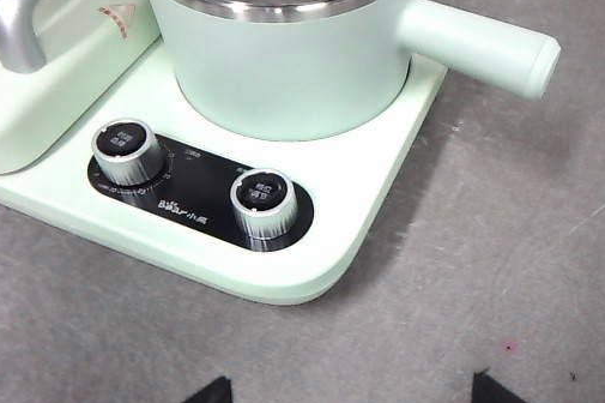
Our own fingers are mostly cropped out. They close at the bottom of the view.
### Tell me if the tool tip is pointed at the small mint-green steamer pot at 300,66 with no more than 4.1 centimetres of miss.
No

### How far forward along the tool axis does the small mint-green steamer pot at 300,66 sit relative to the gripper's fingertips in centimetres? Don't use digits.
Nineteen centimetres

